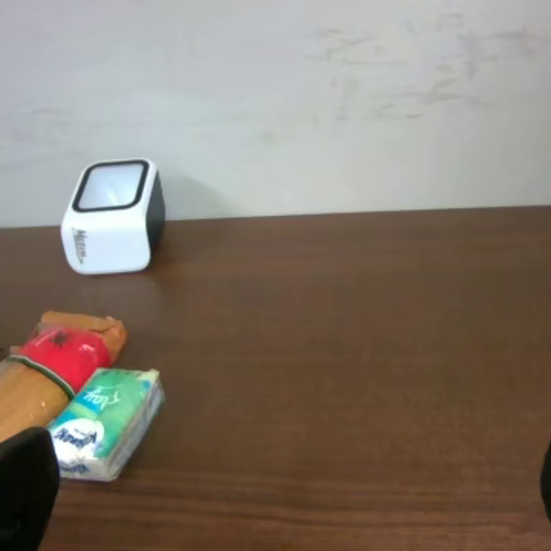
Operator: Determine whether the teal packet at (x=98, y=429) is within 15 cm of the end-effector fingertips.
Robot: no
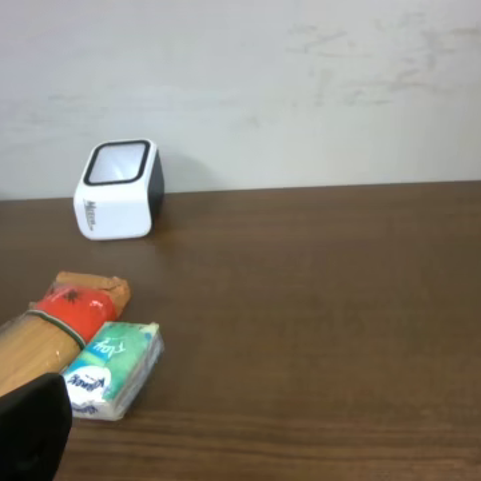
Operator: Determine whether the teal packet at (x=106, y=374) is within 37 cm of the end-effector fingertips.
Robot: yes
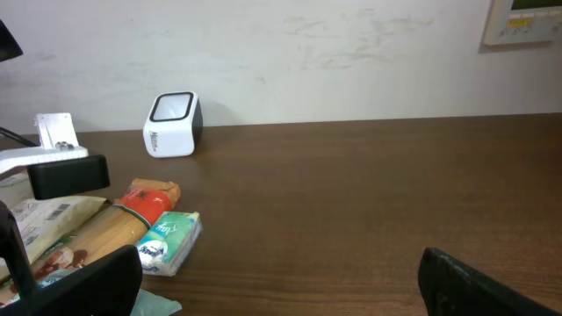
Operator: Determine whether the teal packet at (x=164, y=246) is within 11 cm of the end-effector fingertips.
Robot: no
